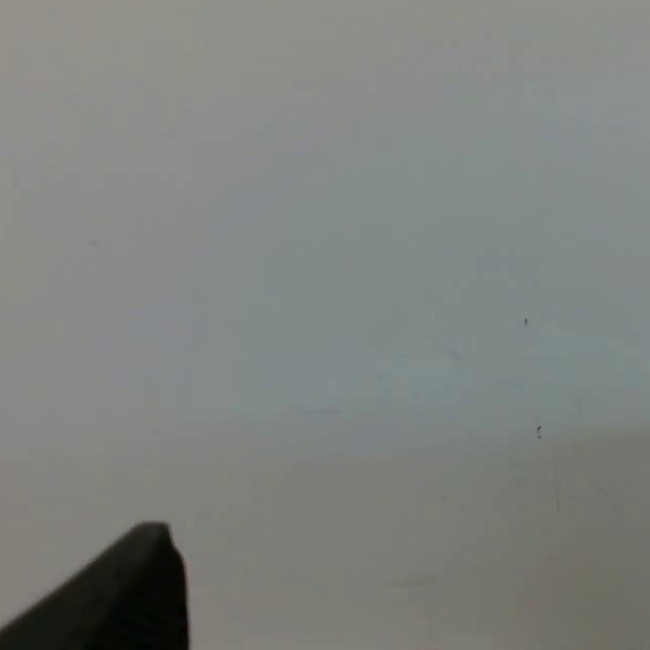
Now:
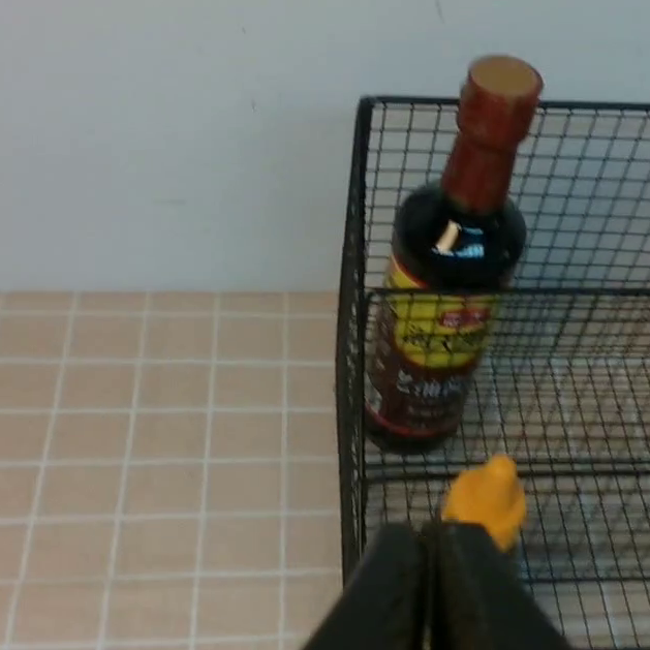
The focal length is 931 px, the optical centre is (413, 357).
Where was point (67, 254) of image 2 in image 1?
out of view
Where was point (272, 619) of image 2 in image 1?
out of view
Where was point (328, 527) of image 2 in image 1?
out of view
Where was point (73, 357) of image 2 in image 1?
out of view
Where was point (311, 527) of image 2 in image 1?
out of view
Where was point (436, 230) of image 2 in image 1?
out of view
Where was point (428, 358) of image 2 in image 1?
out of view
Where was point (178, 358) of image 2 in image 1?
out of view
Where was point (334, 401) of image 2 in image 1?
out of view
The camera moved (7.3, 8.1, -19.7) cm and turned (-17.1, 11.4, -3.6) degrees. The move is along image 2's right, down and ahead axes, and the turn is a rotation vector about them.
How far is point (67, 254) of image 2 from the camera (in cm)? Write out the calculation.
In image 1: out of view, so can't triangulate
Depth by eye ≈ 62.0 cm
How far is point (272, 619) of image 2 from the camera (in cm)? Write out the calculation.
In image 1: out of view, so can't triangulate
Depth by eye ≈ 51.7 cm
